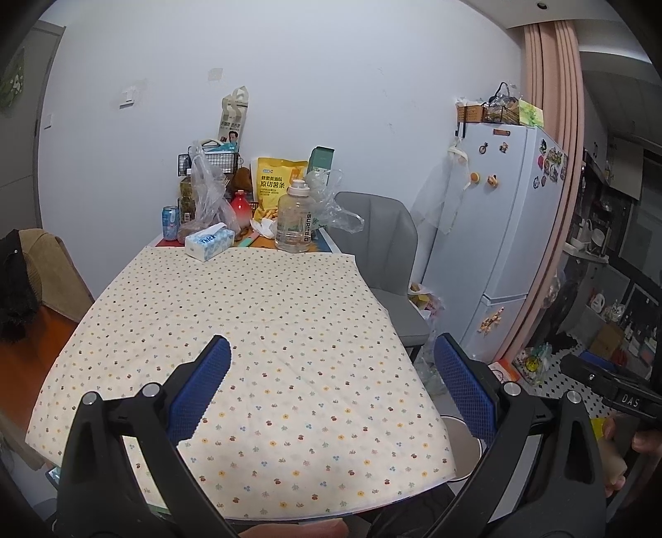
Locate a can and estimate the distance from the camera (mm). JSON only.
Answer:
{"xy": [171, 224], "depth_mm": 727}

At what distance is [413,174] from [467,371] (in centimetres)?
137.3

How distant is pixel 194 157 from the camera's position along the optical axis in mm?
771

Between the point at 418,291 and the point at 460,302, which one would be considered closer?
the point at 460,302

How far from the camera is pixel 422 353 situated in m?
1.16

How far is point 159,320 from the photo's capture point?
0.41m

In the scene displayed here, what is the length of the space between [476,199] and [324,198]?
2.703 ft

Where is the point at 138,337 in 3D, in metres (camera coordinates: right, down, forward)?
(-0.352, 0.132, 0.354)

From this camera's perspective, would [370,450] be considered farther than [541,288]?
No

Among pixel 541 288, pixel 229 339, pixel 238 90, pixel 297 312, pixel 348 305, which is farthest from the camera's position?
pixel 541 288

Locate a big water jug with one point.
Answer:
(294,224)

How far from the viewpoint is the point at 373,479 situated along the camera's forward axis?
0.23m

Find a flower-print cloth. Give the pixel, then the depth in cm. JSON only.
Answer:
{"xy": [265, 315], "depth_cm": 49.9}

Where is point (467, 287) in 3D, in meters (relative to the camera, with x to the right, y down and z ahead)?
(0.720, 0.115, 1.203)

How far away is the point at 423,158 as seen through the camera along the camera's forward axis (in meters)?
1.25

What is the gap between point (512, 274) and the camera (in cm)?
102.7

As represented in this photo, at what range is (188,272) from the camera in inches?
23.26

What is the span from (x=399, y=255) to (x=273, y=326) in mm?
913

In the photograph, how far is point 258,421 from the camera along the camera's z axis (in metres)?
0.28

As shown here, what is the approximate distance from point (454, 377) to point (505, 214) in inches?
46.50

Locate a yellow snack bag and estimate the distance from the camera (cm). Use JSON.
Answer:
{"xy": [279, 186], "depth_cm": 94.4}

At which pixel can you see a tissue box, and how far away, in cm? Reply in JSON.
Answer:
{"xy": [209, 244], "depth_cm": 65.6}
